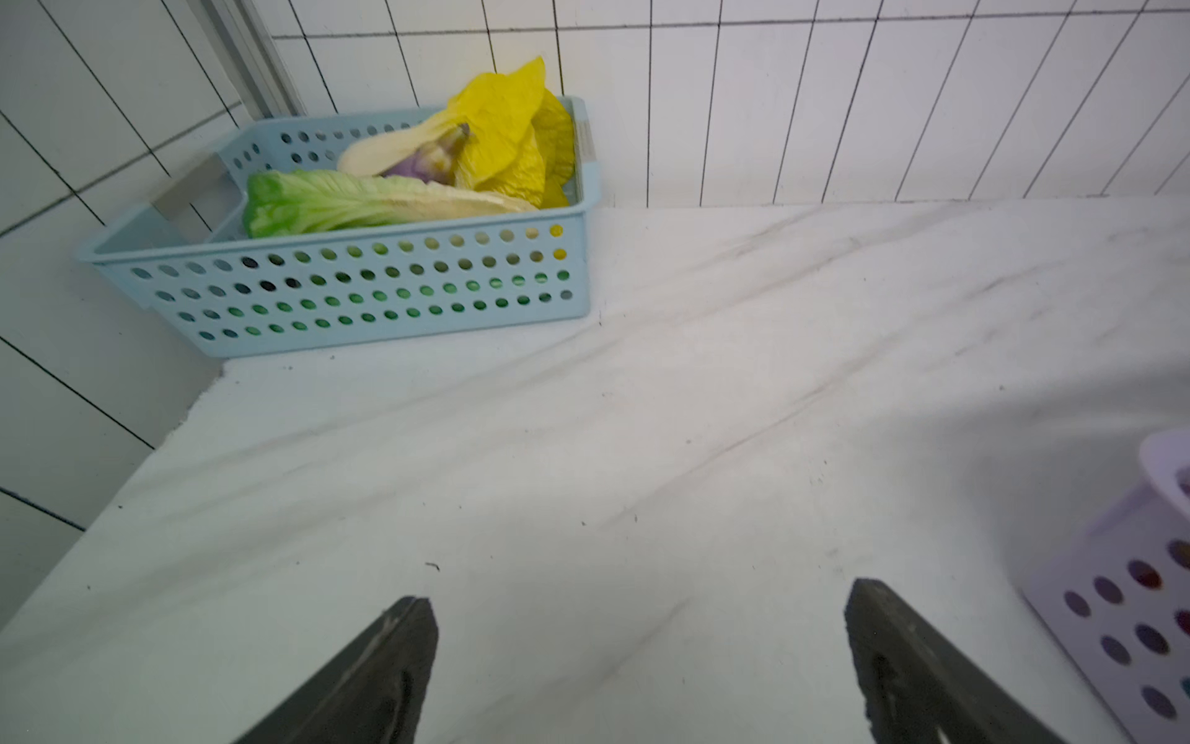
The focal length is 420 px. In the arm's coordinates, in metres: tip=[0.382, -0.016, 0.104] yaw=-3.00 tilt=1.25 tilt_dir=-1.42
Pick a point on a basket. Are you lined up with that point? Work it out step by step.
Basket: at (266, 296)
Spot straight below the gripper: (612, 690)
Offset right in the picture ~ -0.211 m
Offset up in the picture ~ 0.180 m
Picture right, in the arm's axes = (cos(yaw), sin(yaw)) = (cos(-3.00), sin(-3.00)) = (-0.990, -0.141)
Picture up, in the arm's axes = (-sin(yaw), cos(yaw)) = (0.141, -0.990)
Move = offset right * picture right + offset up * picture up = -0.211 * (-0.990, -0.141) + 0.180 * (0.141, -0.990) = (0.234, -0.148) m
Target = tip + move = (0.382, -0.016) + (0.234, -0.148) = (0.616, -0.164) m
Length of the move = sqrt(0.234**2 + (-0.148)**2) = 0.277 m
Lined up (within 0.02 m)? 0.277 >= 0.02, so no
